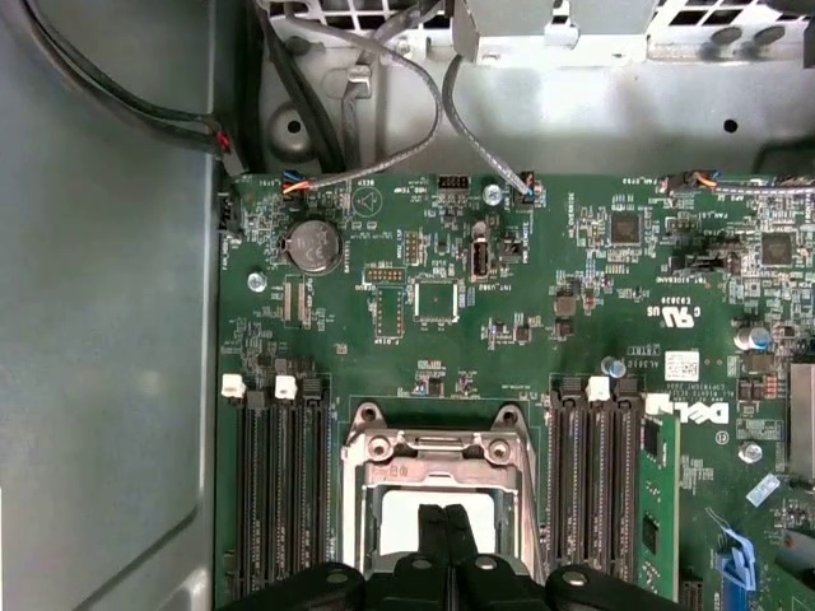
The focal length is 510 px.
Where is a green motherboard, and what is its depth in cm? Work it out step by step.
Position in the image: (442, 299)
Endpoints: (220, 389), (788, 393)
Apparent size = √((788 - 220)² + (393 - 389)²) = 568 px
True size ≈ 21.7 cm
Distance = focal length · true size / apparent size = 510 · 21.7 / 568 = 19.5 cm
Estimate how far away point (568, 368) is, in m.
0.20
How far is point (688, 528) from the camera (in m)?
0.20
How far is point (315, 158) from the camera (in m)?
0.22
